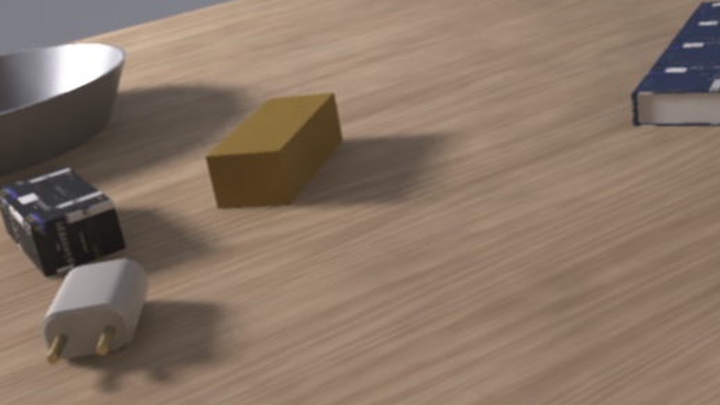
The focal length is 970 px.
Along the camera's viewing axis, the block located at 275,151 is 0.492 m out.
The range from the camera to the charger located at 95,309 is 0.375 m.
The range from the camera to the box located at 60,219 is 0.463 m.
